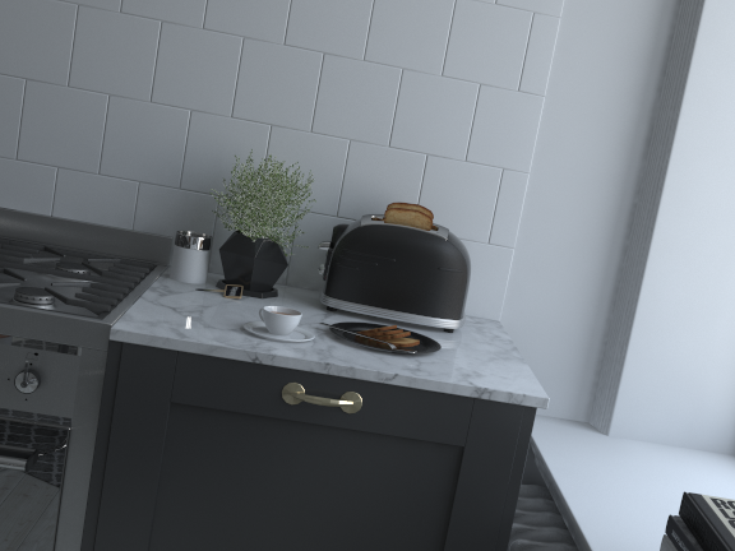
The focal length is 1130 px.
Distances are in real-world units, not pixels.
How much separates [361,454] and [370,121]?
81 cm

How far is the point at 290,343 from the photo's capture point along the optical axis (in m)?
1.95

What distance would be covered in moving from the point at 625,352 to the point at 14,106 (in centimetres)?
138

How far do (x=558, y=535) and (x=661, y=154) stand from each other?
2.75 ft

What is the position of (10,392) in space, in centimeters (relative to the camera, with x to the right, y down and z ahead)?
(-57, 19, 188)

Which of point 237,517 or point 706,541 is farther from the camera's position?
point 237,517

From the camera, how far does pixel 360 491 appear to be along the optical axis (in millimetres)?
1917

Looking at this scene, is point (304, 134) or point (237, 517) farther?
point (304, 134)

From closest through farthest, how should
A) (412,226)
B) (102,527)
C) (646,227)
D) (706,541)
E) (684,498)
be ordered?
(706,541)
(684,498)
(102,527)
(412,226)
(646,227)

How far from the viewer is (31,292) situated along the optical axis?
2.00 m

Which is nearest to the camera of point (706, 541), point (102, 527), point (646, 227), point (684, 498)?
point (706, 541)

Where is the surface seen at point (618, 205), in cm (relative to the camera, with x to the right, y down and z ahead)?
(55, -15, 246)

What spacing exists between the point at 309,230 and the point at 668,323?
80cm

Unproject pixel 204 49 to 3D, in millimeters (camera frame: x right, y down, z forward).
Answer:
(-333, -466, 2385)

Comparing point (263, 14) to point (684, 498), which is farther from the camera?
point (263, 14)

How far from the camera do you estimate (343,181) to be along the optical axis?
244cm

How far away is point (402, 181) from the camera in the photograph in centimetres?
244

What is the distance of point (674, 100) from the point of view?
2.36 metres

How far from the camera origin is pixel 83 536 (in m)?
1.91

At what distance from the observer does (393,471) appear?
6.27 feet

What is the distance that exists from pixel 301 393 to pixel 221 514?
0.83 feet

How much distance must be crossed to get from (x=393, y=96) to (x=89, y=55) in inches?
24.6

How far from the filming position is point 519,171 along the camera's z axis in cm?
244
